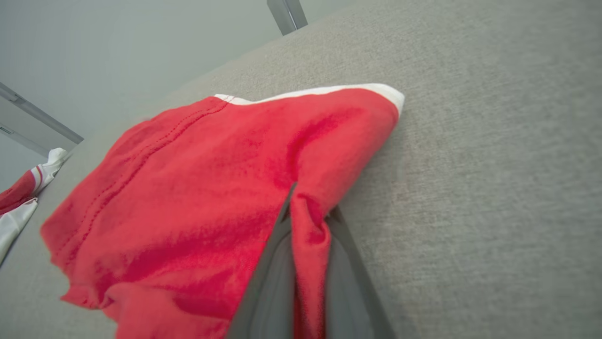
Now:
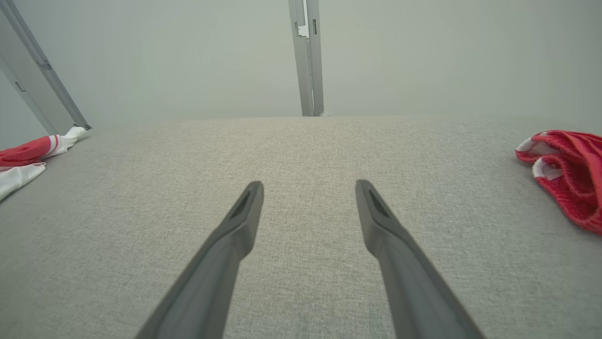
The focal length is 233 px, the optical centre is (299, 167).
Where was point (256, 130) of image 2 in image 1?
[223, 76]
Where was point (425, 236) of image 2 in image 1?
[508, 137]
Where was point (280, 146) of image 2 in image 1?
[253, 82]
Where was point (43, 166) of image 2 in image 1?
[35, 202]
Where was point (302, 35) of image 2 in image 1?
out of view
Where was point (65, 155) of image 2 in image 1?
[52, 183]
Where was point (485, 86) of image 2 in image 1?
out of view
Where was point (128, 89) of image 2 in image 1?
[101, 90]
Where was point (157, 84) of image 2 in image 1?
[123, 72]
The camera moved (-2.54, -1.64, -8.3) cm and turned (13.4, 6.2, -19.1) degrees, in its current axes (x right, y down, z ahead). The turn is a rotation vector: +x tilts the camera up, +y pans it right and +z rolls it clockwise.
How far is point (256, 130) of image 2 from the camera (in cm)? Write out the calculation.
In image 1: (223, 76)
Lens distortion: small
Corrected for the turn = (223, 76) rotated by (-13.4, -6.2, 19.1) degrees = (226, 109)
Disparity in x = 226 - 256 = -30 px
Pixels from centre = 226 - 299 = -73 px
Depth = (focal length * move right - pixels from centre * move ahead) / disparity = (233 * (-2.54) - (-73) * (-8.3)) / (-30) = (-591.82 - 605.9) / (-30) = -1197.72 / (-30) = 39.9 cm
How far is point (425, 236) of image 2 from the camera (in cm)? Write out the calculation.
In image 1: (508, 137)
Lens distortion: too large to triangulate
Depth by eye: about 19.6 cm
